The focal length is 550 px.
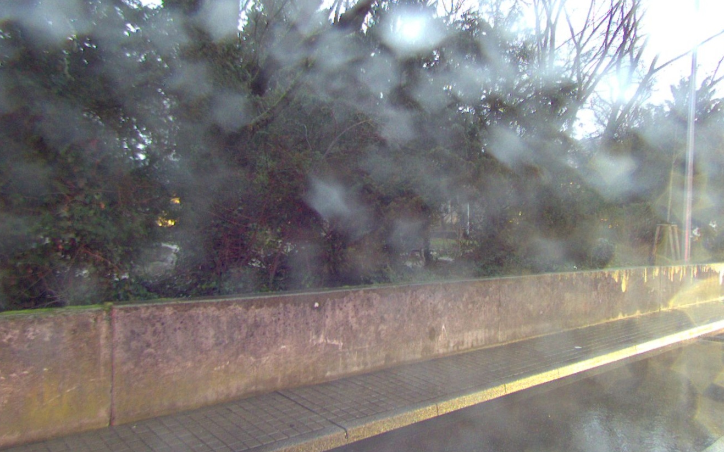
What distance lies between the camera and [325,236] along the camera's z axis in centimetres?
745

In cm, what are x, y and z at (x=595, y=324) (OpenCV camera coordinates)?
(356, 145, 835)

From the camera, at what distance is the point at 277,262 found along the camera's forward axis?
7204 millimetres

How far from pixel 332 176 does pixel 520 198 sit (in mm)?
3809

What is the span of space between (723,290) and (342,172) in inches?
393

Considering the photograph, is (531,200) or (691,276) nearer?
(531,200)

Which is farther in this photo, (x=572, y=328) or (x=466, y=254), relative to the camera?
(x=466, y=254)

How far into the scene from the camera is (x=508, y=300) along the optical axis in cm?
694

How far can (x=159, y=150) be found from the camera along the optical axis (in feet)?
21.5

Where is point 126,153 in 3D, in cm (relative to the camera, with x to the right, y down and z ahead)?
(-259, -76, 597)

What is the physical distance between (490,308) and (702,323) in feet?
15.0

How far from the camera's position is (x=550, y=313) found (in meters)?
7.59

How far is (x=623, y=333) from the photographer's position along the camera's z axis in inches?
310

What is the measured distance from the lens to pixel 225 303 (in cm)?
623

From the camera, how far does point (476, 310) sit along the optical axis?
21.4ft

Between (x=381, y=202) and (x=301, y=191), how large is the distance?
3.77 feet

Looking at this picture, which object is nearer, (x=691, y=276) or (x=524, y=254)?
(x=524, y=254)

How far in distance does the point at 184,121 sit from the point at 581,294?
6.12 metres

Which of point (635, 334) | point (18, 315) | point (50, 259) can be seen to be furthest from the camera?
point (635, 334)

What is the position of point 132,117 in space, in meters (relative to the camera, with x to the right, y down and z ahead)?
(-2.59, -1.18, 6.15)

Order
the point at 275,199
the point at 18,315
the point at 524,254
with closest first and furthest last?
the point at 18,315
the point at 275,199
the point at 524,254

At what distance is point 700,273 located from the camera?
11.4 m

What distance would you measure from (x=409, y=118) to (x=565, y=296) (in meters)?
4.03
